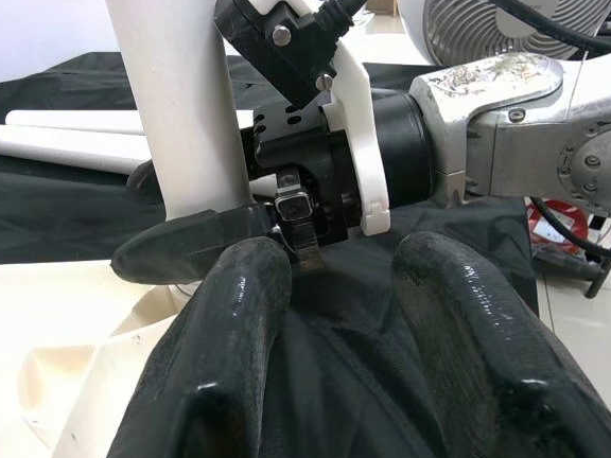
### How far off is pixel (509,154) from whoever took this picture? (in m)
0.158 metres

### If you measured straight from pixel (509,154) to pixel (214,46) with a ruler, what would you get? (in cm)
11.1 centimetres

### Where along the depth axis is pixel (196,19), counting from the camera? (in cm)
13.5 centimetres

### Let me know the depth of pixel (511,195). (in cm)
16.9 centimetres

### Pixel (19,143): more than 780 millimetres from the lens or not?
no

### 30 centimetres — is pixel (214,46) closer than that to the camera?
yes

